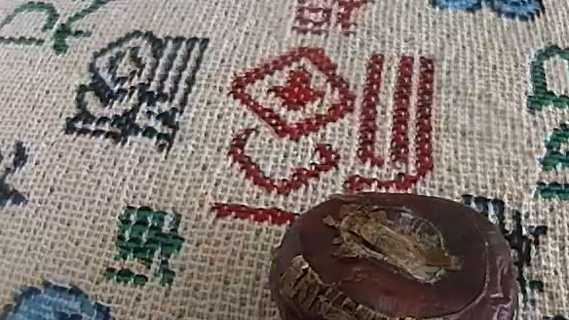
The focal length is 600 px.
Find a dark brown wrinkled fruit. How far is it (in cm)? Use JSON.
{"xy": [401, 292], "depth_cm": 9.3}
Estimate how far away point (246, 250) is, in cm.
12.6
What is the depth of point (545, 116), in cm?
14.9
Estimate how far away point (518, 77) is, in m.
0.157
